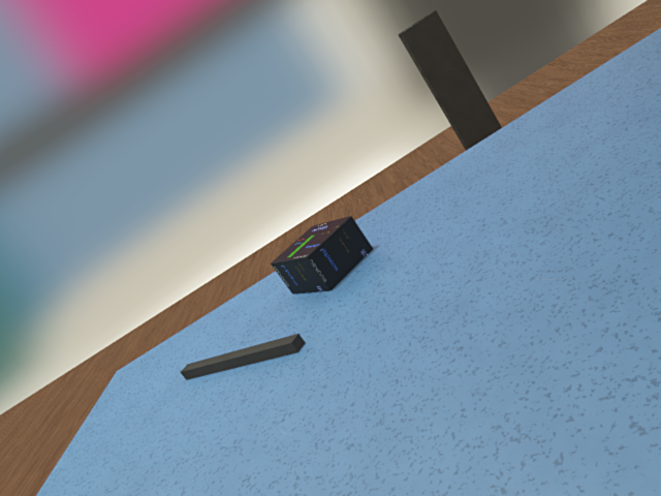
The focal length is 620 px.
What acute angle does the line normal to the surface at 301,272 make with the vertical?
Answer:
90°
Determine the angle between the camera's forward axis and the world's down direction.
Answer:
75°
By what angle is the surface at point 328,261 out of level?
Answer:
90°
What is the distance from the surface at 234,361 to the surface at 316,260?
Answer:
13.0 centimeters
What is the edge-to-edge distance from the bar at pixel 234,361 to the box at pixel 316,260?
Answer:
9.0 centimeters
